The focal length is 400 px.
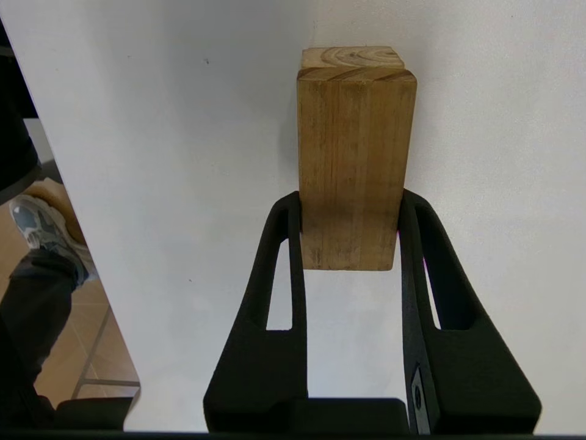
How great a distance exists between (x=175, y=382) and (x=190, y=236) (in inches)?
4.18

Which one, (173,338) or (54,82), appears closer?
(54,82)

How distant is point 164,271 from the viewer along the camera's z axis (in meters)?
0.202

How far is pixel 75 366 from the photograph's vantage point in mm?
1163

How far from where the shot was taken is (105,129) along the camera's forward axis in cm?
16.4

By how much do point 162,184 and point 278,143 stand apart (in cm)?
5.6

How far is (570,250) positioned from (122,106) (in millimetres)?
219

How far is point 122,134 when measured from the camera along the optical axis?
0.543ft

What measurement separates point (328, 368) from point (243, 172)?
13.4cm

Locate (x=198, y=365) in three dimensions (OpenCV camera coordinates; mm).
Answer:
(-56, 86, 235)

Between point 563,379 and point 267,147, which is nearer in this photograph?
point 267,147

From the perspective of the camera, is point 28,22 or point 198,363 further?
point 198,363

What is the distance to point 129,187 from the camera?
17.8 cm

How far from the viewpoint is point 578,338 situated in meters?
0.229

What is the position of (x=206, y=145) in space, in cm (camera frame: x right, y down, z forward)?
(-3.6, -3.1, 16.8)

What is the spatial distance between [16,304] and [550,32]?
45.78 inches

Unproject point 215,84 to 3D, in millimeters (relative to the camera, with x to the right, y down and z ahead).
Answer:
(-30, -52, 154)

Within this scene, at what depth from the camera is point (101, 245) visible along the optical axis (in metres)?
0.190

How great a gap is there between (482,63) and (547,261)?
0.112m

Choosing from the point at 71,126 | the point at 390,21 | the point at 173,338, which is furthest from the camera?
the point at 173,338

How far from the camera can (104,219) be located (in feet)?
0.605

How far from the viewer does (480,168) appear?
0.169m

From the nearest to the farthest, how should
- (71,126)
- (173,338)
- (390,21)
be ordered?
(390,21) → (71,126) → (173,338)
